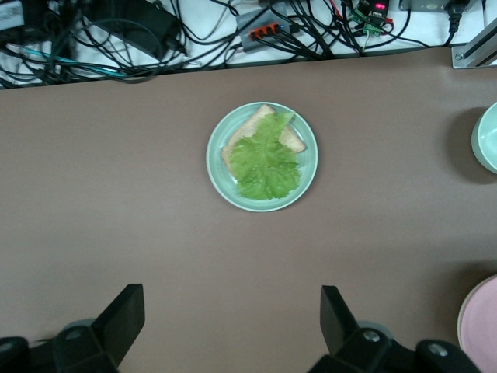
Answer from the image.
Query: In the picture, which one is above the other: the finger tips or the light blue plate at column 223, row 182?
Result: The light blue plate at column 223, row 182.
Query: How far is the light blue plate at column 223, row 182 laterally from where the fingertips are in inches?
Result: Left by 1.6 inches.
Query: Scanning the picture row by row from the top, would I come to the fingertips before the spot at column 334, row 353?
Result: Yes.
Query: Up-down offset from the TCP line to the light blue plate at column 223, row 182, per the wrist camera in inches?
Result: Up by 1.7 inches.
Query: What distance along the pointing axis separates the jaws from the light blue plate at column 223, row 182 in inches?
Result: About 15.4 inches.
